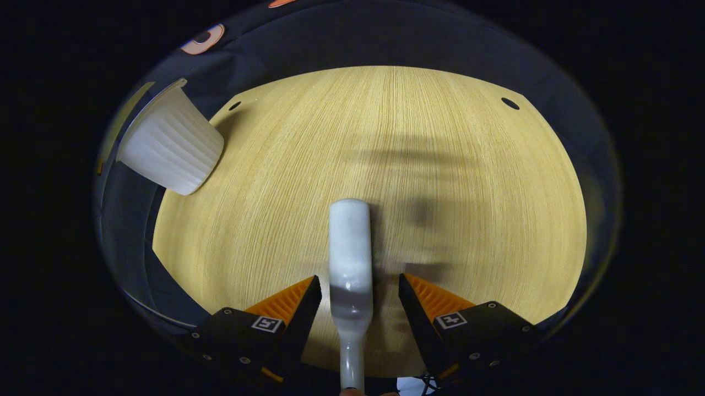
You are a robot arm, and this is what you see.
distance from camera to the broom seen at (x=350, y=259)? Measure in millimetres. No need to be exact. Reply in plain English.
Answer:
Approximately 144 millimetres.
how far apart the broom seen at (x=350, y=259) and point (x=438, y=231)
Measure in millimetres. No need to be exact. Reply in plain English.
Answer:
Close to 101 millimetres.
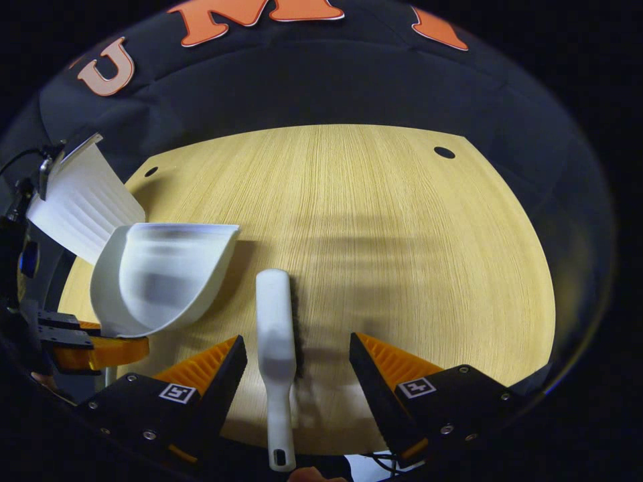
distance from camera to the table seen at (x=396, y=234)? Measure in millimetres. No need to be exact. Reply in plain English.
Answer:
Approximately 292 millimetres.
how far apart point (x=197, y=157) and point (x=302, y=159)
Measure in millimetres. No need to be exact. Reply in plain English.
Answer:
Close to 327 millimetres.
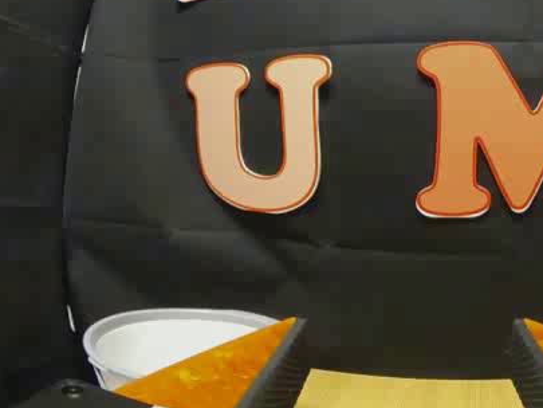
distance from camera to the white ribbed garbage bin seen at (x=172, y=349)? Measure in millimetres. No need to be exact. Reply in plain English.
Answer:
Approximately 537 millimetres.
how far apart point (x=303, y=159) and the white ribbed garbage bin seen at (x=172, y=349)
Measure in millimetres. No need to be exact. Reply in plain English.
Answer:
Close to 429 millimetres.
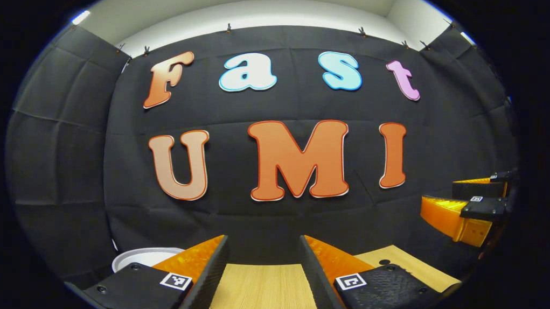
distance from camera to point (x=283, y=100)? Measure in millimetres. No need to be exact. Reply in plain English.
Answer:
Approximately 431 millimetres.
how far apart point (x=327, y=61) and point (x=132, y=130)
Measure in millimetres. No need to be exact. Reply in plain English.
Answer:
Close to 683 millimetres.
